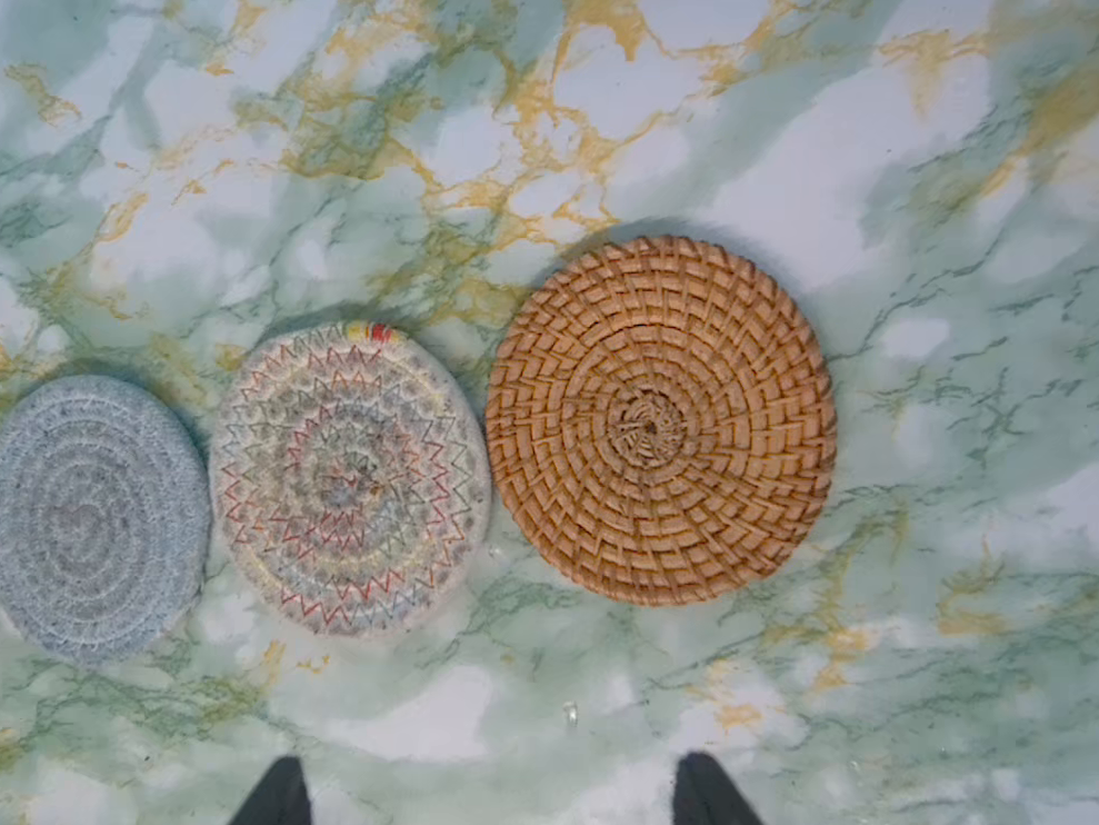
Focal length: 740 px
Give your best guess for how wide the rattan coaster located at (662,414) is. Use centimeters. Number only. 10.1
